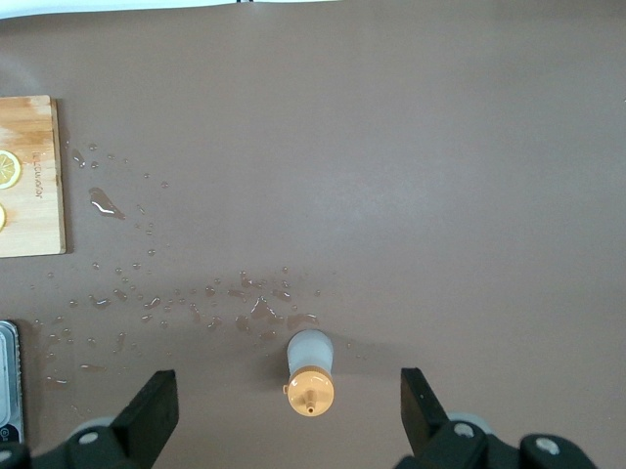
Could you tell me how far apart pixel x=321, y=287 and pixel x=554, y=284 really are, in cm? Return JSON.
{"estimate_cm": 36.8}
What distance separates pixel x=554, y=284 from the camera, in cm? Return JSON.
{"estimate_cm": 59.2}
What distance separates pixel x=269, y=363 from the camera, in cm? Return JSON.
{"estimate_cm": 58.8}
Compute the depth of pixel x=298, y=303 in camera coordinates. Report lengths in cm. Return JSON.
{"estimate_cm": 58.8}
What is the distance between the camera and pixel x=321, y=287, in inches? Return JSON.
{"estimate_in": 23.2}
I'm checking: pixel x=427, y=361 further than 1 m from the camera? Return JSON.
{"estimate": false}
